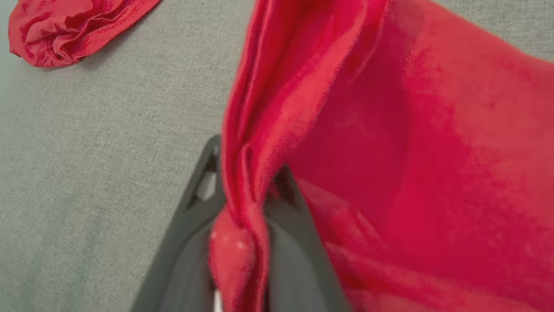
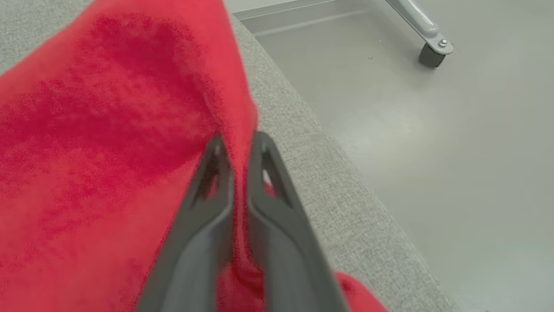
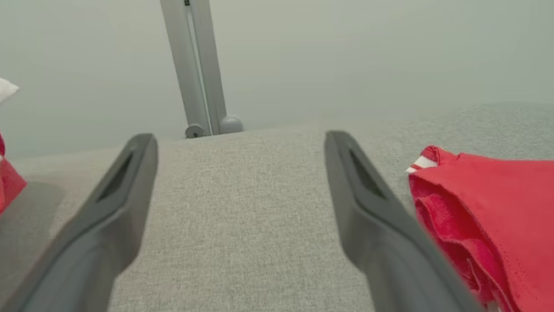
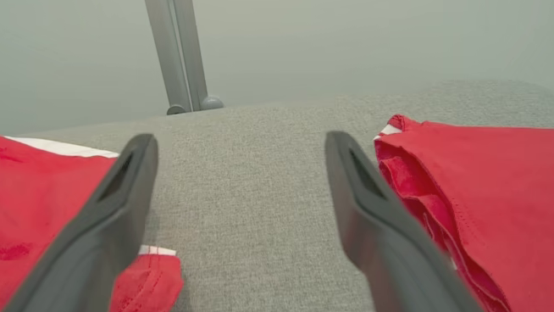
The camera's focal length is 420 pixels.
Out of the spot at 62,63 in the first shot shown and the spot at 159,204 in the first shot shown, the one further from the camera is the spot at 62,63 in the first shot shown.
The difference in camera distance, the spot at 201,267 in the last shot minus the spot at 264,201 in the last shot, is -48 millimetres.
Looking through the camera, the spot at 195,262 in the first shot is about 73 millimetres away.
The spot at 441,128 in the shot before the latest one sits 428 millimetres from the camera.
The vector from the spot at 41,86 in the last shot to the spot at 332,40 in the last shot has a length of 524 millimetres.
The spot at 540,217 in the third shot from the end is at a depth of 642 millimetres.
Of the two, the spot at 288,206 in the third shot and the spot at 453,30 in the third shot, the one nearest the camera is the spot at 288,206 in the third shot.
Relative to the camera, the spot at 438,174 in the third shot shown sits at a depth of 288 millimetres.
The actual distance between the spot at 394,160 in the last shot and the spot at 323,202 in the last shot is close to 56 millimetres.
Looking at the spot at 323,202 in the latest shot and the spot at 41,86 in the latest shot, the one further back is the spot at 41,86 in the latest shot.
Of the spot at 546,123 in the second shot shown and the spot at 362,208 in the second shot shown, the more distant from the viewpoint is the spot at 546,123 in the second shot shown.
